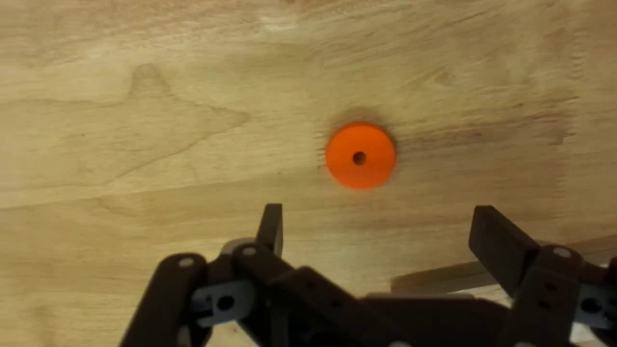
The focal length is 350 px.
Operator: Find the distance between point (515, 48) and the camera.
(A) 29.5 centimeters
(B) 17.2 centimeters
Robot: B
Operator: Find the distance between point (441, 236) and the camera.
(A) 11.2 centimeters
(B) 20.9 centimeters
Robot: B
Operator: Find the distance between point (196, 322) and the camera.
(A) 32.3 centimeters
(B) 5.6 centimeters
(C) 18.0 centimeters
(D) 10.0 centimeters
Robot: D
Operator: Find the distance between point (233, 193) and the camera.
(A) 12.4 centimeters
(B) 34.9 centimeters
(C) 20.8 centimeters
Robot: C
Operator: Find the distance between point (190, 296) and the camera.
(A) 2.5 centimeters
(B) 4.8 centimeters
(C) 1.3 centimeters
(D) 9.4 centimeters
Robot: D
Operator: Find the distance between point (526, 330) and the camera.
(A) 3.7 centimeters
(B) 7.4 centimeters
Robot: B
